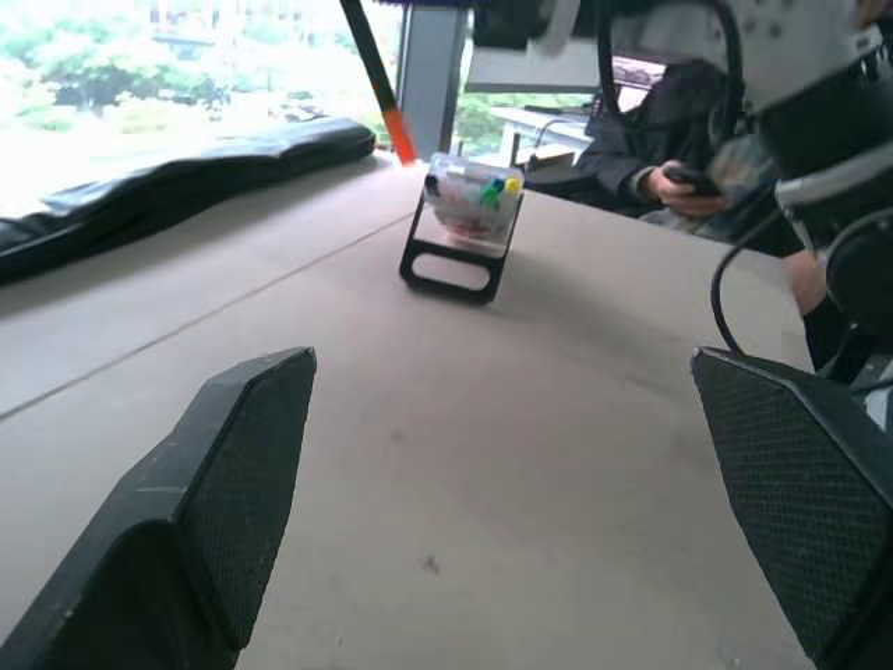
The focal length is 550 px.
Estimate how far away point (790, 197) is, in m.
0.270
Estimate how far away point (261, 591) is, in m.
0.074
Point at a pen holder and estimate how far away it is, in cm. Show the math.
Location: (463, 229)
Opposite edges: (444, 295), (480, 164)
Size in pixels = √((480 − 444)² + (295 − 164)²) = 136 px
True size ≈ 9.7 cm
Depth = focal length × true size / size in pixels = 550 × 9.7 / 136 = 39.2 cm
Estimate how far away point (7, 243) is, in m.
0.329
